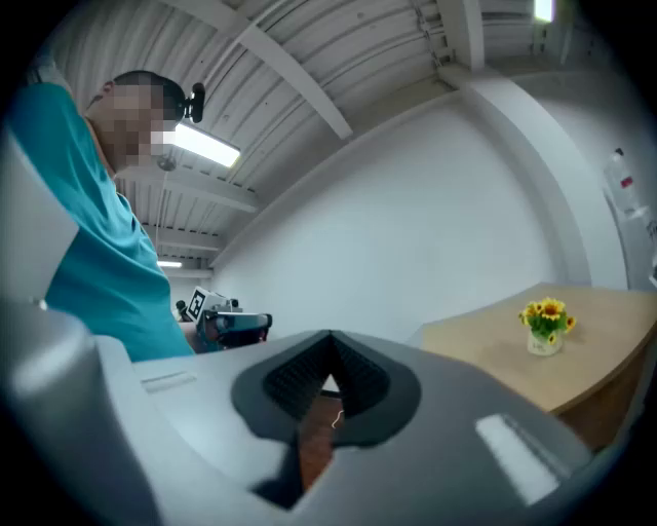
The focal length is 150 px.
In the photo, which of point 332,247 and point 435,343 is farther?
point 332,247

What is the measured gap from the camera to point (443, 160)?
0.980 metres

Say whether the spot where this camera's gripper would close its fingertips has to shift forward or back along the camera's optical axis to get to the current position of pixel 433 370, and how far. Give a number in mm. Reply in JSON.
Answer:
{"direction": "back", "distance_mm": 51}

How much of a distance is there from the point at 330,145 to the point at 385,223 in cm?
111.6

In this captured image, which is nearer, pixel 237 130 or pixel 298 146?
pixel 237 130

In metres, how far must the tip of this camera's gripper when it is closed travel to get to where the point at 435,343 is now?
0.903

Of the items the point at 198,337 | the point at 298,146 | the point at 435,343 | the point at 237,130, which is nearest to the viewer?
the point at 198,337

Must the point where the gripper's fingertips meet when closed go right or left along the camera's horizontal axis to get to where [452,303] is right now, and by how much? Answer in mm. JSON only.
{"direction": "right", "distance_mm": 884}

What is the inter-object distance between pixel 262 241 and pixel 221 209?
106.7 cm

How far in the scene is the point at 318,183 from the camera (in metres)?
1.700

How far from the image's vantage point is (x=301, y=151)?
1.737 m

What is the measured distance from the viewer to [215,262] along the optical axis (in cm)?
336.2

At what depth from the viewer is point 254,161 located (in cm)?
168.4

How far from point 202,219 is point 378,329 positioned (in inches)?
130.76

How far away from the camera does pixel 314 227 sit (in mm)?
1681

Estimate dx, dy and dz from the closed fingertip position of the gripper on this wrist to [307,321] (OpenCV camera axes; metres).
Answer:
(-0.243, 0.616, 1.545)

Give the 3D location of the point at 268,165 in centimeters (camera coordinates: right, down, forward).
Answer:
(-82.8, -127.9, 182.2)

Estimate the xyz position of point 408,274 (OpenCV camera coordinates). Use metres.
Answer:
(0.604, 0.108, 1.126)

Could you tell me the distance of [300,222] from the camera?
181.6cm

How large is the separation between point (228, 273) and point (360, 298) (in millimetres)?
2908

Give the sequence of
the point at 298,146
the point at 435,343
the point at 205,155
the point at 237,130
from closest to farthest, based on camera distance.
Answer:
the point at 435,343, the point at 205,155, the point at 237,130, the point at 298,146

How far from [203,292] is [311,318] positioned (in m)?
1.475

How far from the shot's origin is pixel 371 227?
1.321 m

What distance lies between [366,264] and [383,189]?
2.257 ft

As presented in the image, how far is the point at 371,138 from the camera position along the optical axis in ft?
4.408

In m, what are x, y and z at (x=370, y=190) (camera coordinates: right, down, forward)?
(0.372, -0.653, 1.346)

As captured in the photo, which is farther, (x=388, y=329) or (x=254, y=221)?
(x=254, y=221)
